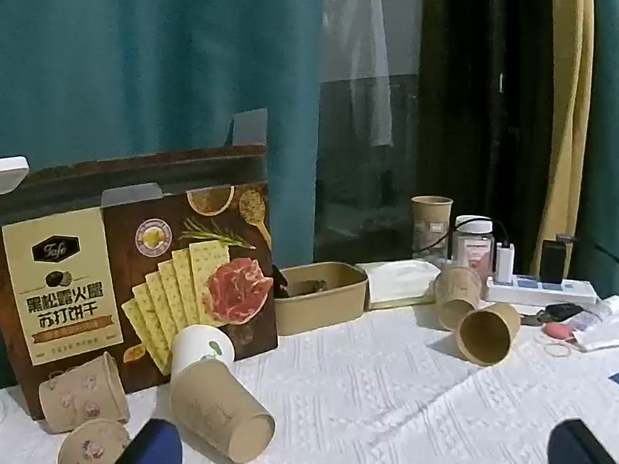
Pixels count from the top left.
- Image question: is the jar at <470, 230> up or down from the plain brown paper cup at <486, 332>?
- up
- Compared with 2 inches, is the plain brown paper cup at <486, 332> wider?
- yes
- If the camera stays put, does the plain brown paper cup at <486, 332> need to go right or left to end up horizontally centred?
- left
